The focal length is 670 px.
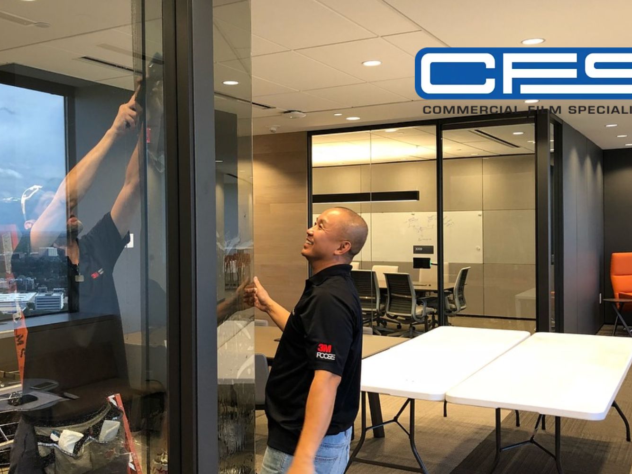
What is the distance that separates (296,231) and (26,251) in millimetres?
7595

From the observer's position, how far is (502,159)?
25.2 feet

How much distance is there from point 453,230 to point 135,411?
6.79m

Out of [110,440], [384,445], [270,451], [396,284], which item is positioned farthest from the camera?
[396,284]

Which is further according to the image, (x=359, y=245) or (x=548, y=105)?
(x=548, y=105)

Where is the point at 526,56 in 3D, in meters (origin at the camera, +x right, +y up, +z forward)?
(1.62, 1.39, 5.22)

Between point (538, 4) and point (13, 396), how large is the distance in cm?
357

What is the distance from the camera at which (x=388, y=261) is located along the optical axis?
8.46m

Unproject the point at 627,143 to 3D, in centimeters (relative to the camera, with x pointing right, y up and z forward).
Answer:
(482, 144, 1060)

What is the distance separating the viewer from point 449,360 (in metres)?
4.04

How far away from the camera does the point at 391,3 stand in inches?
148

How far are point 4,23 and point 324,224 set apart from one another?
1357mm

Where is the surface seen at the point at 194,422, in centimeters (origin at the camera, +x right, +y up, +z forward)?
(-30, -45, 161)

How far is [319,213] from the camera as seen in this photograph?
8.79m

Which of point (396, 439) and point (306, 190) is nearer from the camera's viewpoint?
point (396, 439)

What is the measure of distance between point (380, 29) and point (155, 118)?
294 cm

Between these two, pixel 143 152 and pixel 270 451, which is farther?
pixel 270 451

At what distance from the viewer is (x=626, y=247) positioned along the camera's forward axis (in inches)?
435

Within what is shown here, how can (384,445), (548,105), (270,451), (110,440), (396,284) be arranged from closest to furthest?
(110,440), (270,451), (384,445), (548,105), (396,284)

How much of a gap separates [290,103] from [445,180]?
2.33m

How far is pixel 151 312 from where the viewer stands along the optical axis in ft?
5.21

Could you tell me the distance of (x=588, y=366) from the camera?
12.8ft

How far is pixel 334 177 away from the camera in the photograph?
8.69 metres
